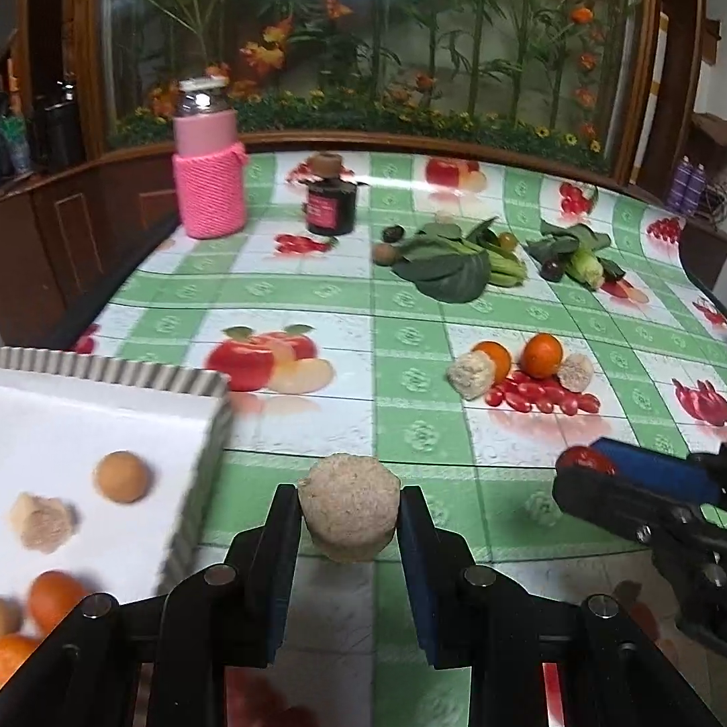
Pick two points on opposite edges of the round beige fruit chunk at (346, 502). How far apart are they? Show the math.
Real span ≈ 3.1 cm
Edges: (339, 561), (353, 455)
Span in the image = √((353 - 339)² + (561 - 455)²) = 107 px
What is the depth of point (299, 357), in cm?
28.7
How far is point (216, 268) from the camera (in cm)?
37.8
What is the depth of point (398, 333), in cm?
31.3
